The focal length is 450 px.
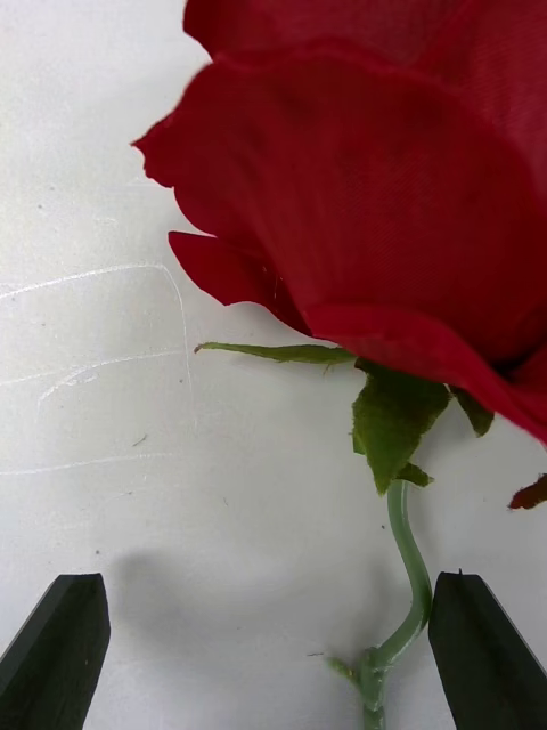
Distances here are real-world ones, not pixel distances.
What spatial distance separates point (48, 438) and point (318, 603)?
81 mm

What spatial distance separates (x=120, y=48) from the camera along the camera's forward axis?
0.11 metres

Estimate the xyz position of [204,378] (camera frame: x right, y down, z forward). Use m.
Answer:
(-0.017, 0.003, 0.112)

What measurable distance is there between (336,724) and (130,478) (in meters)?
0.09

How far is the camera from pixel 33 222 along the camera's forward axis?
0.11 meters

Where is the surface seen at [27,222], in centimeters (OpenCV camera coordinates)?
(-6.1, -3.6, 11.0)

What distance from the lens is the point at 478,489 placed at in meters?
0.11

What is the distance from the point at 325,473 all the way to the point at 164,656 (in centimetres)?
6.5

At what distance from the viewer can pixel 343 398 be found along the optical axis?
112 mm

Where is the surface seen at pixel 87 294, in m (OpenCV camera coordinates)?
(-0.046, -0.018, 0.111)

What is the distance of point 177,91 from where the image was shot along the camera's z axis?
0.355 ft

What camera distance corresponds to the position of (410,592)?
11.5 cm

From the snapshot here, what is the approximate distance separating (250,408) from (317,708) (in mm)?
82

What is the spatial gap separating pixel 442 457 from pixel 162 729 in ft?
0.34

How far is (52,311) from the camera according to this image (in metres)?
0.11

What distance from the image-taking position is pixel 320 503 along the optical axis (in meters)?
0.11

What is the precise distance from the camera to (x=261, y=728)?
0.384 feet

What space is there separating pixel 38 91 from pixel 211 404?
8.8cm
